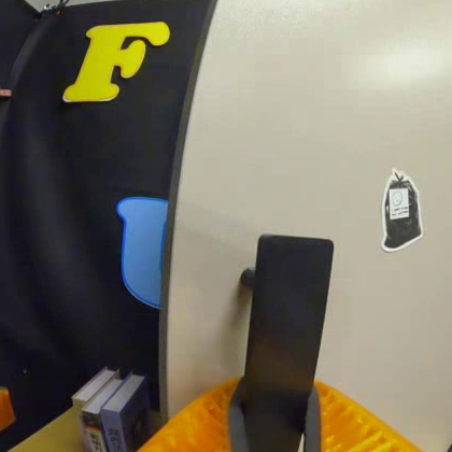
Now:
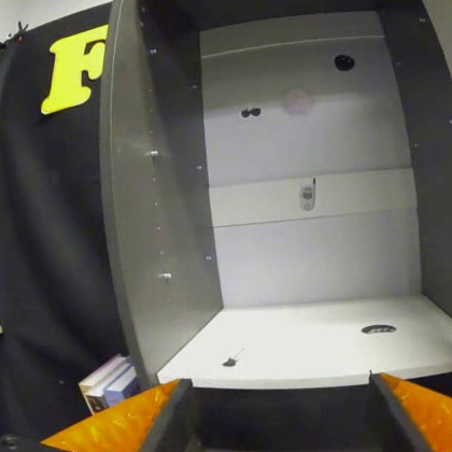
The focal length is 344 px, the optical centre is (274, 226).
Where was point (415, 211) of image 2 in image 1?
hidden
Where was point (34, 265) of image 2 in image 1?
[23, 252]
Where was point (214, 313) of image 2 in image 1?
hidden
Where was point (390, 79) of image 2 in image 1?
hidden
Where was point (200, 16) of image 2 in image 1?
hidden
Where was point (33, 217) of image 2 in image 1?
[31, 205]
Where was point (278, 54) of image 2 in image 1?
hidden
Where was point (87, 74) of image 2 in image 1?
[120, 71]
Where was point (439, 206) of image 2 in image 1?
hidden
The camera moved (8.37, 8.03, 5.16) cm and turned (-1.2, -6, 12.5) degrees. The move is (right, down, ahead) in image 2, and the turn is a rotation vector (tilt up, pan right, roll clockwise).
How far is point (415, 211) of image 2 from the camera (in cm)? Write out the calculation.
Match in image 1: hidden, so can't triangulate
Depth by eye ≈ 54.8 cm
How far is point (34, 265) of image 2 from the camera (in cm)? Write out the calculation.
Match in image 1: (23, 252)
Lens distortion: too large to triangulate
Depth by eye ≈ 76.4 cm
